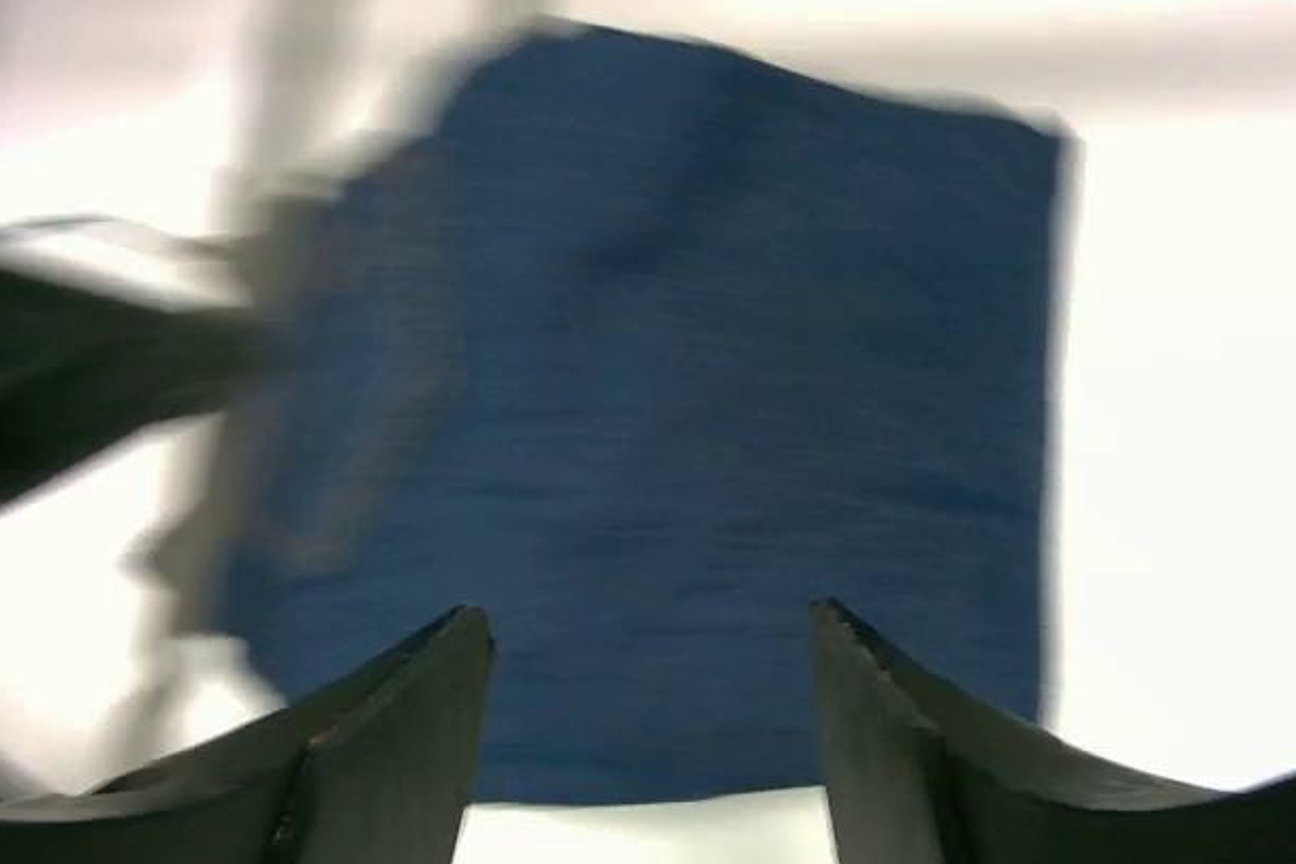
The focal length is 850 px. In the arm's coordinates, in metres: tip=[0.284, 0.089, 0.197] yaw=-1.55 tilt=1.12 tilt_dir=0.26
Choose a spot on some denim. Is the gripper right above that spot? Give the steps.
Denim: at (669, 344)
Going straight down, the gripper lands at: (877, 643)
Offset right in the image ≈ -0.065 m
Offset up in the image ≈ 0.114 m
Image right, in the arm's axes = (cos(yaw), sin(yaw)) = (cos(-1.55), sin(-1.55)) = (0.021, -1.000)
Image up, in the arm's axes = (-sin(yaw), cos(yaw)) = (1.000, 0.021)
Move = offset right * image right + offset up * image up = -0.065 * (0.021, -1.000) + 0.114 * (1.000, 0.021) = (0.113, 0.067) m
New position = tip + move = (0.284, 0.089) + (0.113, 0.067) = (0.397, 0.156) m
Length of the move = sqrt(0.113^2 + 0.067^2) = 0.131 m
Lined up (within 0.02 m)? 0.131 >= 0.02, so no
